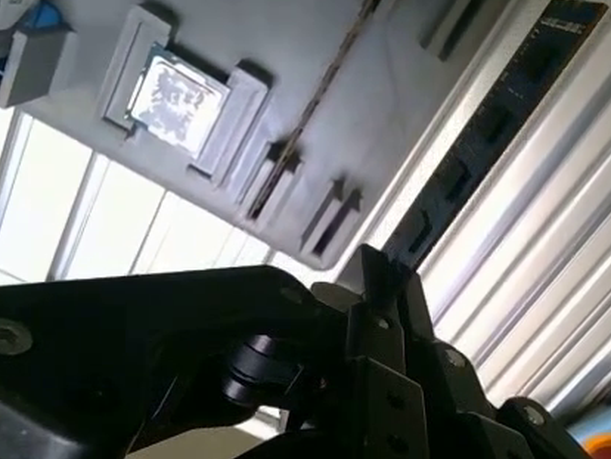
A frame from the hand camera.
**Question:** Is the square silver processor chip at (176, 99)'s width bigger than 7 centimetres? (Y/N)
**Answer:** N.

